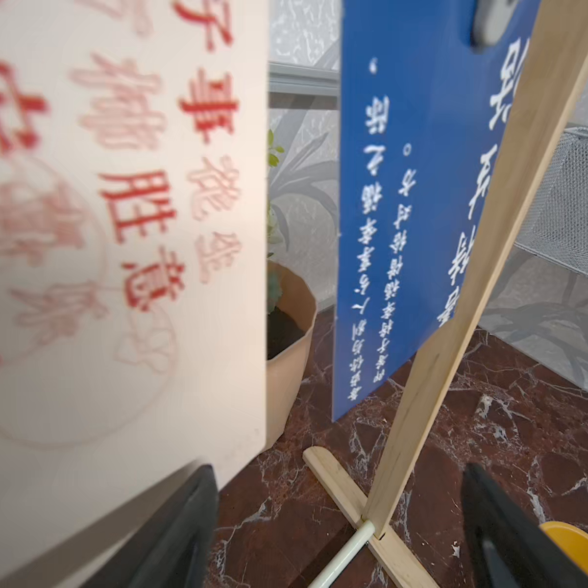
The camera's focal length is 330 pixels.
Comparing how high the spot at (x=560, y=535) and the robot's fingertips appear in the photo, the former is lower.
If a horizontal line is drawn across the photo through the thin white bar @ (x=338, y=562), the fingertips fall above it.
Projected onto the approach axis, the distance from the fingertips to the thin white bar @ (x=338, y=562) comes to 12 cm.
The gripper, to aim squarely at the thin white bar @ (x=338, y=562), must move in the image down.
